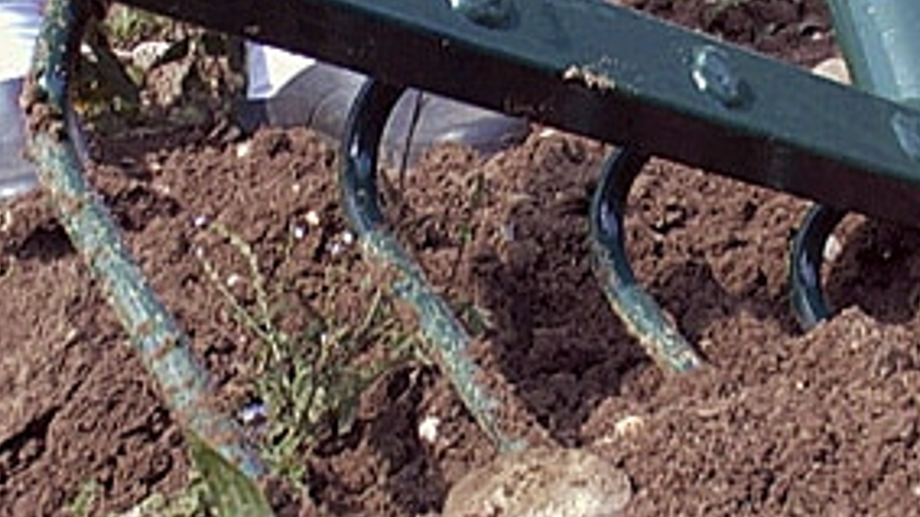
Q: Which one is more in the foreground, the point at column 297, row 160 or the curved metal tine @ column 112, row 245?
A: That would be the curved metal tine @ column 112, row 245.
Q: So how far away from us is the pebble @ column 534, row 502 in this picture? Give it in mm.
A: The depth is 990mm.
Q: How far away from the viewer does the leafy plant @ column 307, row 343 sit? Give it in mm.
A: Estimated at 1119mm.
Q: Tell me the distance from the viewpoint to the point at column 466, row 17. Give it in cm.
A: Depth: 104.9cm.
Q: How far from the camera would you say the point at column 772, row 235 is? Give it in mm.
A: Somewhere near 1293mm.
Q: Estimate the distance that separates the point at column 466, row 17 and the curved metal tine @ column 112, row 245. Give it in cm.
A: About 14.5cm apart.
